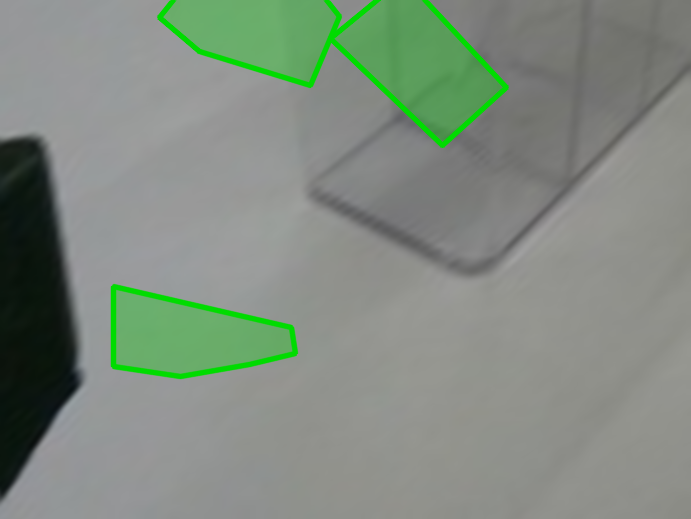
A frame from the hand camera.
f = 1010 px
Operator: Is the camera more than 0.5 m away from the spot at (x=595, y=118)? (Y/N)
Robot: N
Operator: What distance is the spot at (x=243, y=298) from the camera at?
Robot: 0.25 m
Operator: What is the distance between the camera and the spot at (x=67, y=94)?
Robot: 0.32 m
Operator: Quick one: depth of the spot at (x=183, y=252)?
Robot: 0.27 m
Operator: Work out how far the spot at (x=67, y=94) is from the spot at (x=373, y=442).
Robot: 0.17 m
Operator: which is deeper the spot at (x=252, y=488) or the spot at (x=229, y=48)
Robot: the spot at (x=229, y=48)
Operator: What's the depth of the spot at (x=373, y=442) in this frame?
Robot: 0.22 m
